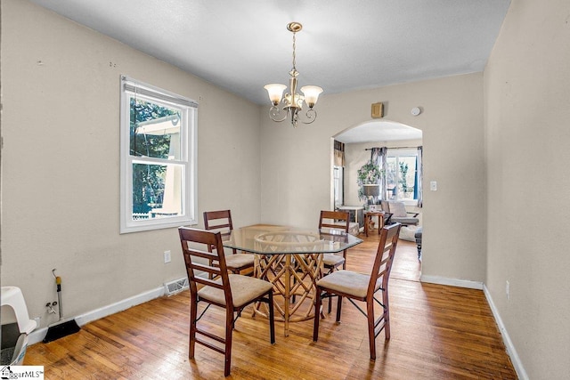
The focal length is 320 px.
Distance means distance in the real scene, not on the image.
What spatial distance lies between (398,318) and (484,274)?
1.37 meters

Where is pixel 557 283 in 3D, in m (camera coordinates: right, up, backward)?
(1.32, -0.45, -1.55)

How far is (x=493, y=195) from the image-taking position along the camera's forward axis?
119 inches

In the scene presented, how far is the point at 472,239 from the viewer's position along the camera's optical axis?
11.9ft

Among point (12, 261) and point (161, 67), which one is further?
point (161, 67)

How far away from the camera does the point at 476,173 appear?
3592 millimetres

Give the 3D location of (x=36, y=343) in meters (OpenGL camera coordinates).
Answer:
(-1.88, -1.15, -2.42)

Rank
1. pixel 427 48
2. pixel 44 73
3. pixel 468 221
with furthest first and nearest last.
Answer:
1. pixel 468 221
2. pixel 427 48
3. pixel 44 73

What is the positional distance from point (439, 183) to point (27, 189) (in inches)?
158

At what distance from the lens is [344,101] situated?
4402 millimetres

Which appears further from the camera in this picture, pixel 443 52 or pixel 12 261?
pixel 443 52

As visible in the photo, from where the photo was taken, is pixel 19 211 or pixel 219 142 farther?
pixel 219 142

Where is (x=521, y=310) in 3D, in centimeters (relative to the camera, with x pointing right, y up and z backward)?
(152, -77, -206)

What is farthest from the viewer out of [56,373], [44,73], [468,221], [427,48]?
[468,221]

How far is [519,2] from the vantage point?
2188 millimetres

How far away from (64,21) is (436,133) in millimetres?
3856

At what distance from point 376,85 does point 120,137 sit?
304 centimetres

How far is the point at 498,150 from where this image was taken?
2781mm

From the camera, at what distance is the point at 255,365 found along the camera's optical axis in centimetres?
215

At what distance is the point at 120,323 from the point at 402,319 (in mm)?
2440

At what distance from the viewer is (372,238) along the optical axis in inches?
274

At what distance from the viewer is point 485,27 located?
106 inches

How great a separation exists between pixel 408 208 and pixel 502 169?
5645mm
